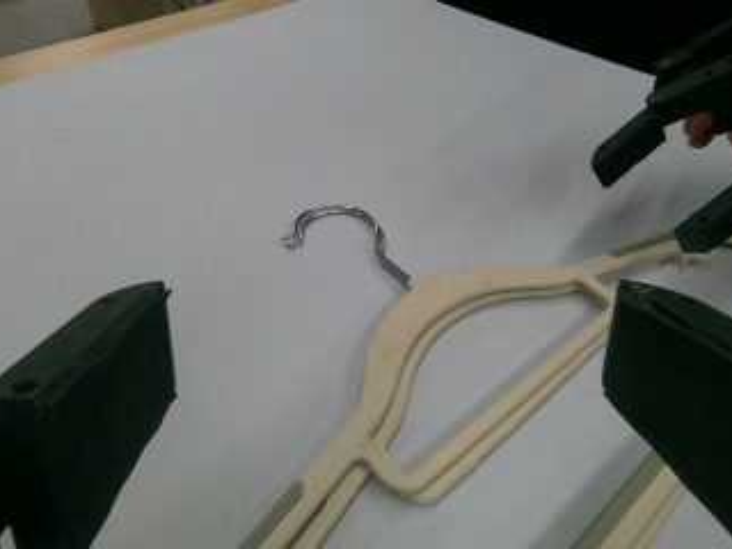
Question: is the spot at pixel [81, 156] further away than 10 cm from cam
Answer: yes

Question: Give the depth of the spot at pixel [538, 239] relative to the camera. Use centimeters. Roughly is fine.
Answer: I'd estimate 29 cm.

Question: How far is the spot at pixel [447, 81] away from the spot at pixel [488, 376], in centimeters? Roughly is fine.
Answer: 29 cm

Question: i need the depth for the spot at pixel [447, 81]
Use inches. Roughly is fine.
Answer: That's 17 in.

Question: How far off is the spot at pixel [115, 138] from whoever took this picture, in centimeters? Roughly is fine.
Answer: About 32 cm.

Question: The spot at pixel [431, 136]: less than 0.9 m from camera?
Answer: yes

